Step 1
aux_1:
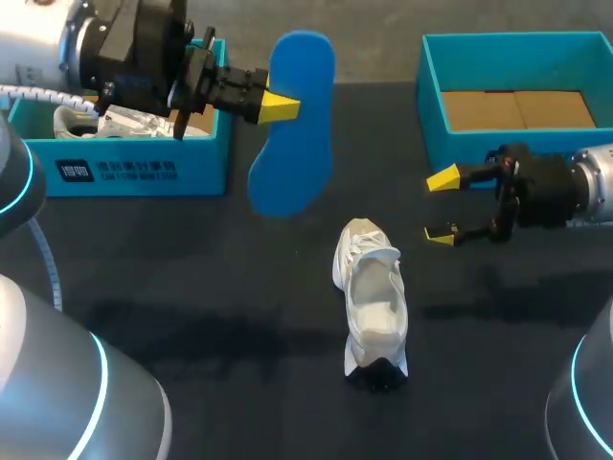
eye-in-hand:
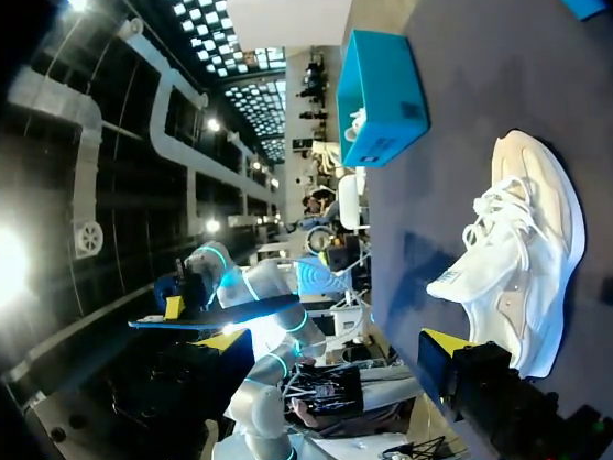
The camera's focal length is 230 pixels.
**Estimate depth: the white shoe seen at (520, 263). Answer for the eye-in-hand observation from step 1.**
Depth: 0.12 m.

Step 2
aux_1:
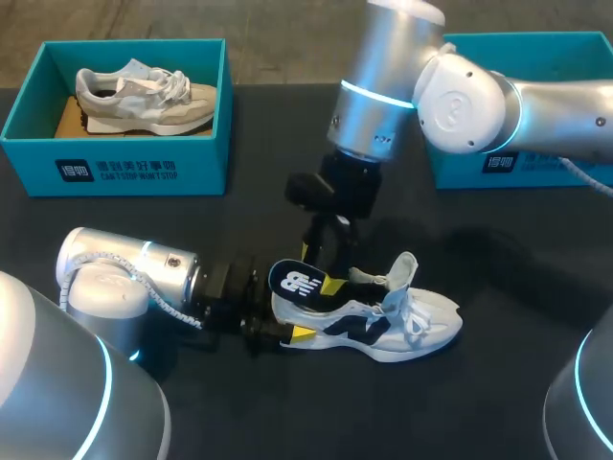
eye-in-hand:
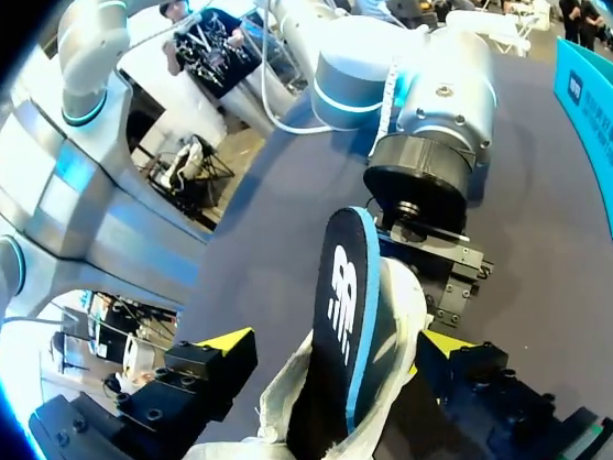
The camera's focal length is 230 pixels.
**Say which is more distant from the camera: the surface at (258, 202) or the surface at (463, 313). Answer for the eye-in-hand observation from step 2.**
The surface at (258, 202) is deeper.

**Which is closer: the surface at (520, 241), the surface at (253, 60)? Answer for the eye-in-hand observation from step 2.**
That would be the surface at (520, 241).

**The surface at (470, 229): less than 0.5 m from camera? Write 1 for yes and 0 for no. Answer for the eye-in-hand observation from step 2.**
1

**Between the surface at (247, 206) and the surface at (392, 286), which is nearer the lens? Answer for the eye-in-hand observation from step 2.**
Closer: the surface at (392, 286)

